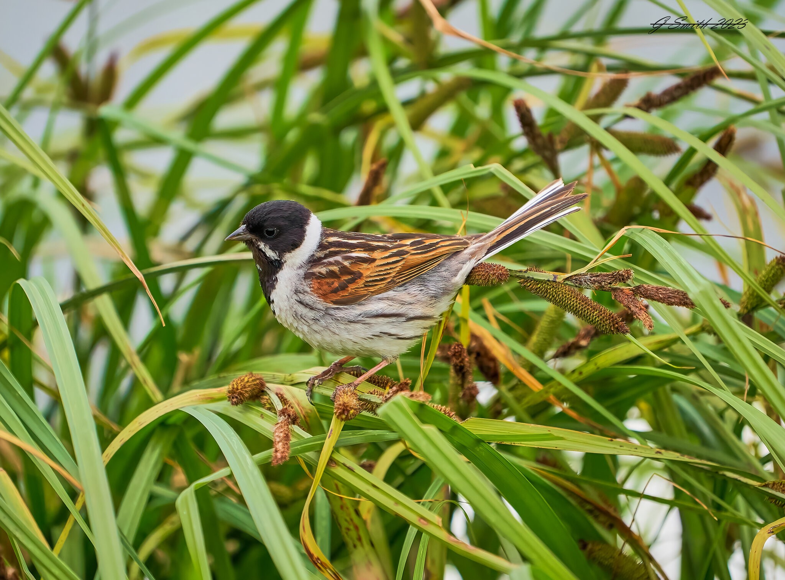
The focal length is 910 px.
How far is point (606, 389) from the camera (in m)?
0.34
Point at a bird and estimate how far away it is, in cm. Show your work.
Position in the image: (373, 276)
Edge pixels: (266, 295), (580, 208)
Span in the image = √((580 - 266)² + (295 - 208)²) = 326 px
Actual span ≈ 12.3 cm
Depth = focal length · actual span / span in the image = 910 · 12.3 / 326 = 34.3 cm
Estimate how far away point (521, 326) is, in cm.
40.3
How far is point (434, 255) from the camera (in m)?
0.34
